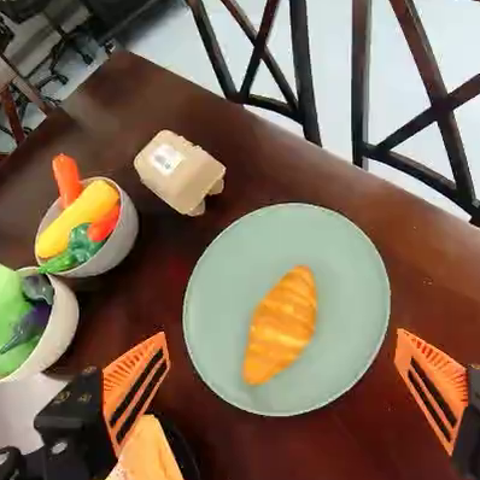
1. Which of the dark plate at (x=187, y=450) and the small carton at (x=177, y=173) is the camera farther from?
the small carton
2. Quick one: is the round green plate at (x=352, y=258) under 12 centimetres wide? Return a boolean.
false
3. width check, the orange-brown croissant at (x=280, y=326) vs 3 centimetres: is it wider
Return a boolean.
true
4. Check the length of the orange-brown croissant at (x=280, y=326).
12.6 centimetres
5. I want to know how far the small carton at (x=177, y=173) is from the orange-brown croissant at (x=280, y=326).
26.6 centimetres
